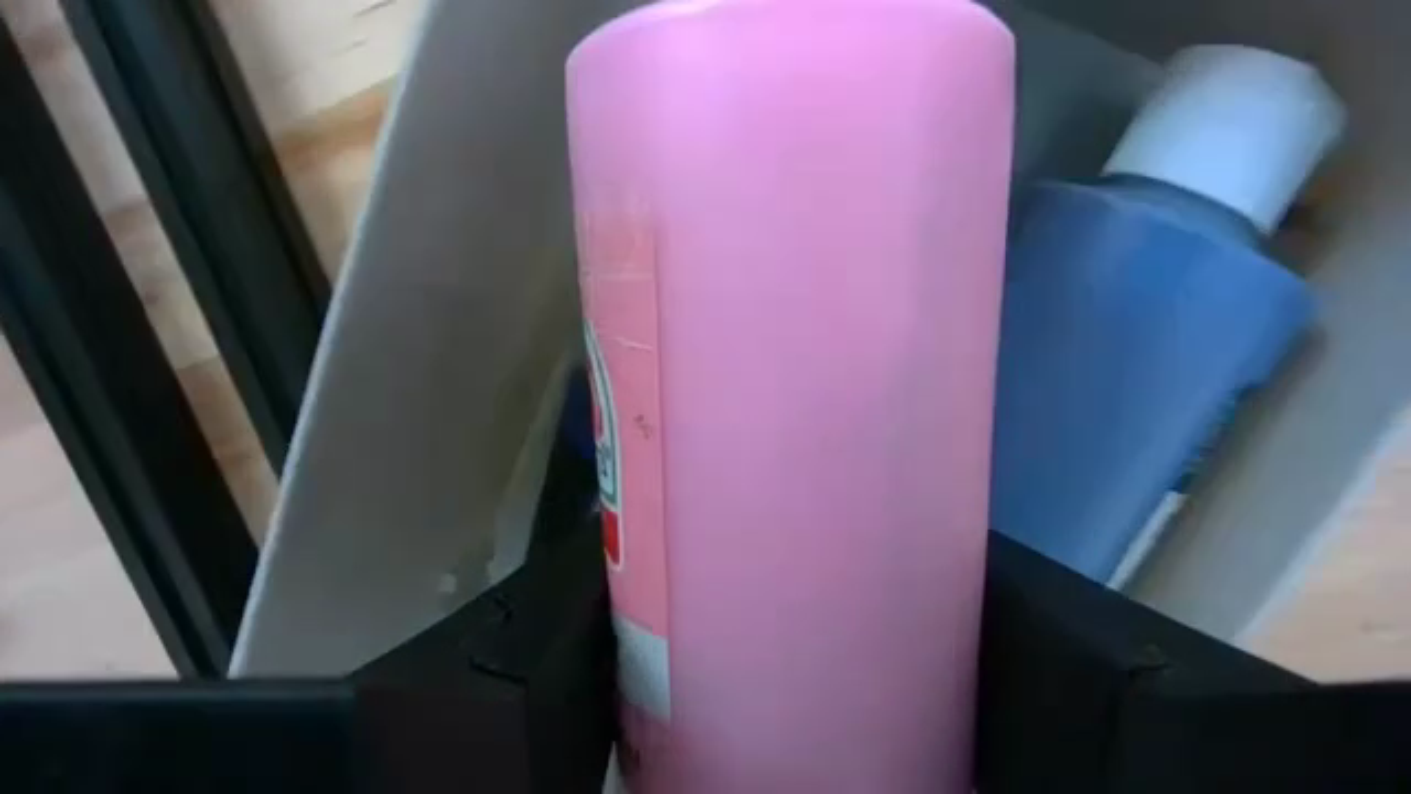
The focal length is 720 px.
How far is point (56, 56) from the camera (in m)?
0.175
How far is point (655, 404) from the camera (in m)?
0.066
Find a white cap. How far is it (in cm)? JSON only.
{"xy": [1229, 133], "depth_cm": 10.3}
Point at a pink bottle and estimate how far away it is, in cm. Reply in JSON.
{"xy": [796, 378], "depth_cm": 6.2}
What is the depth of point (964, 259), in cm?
6.4
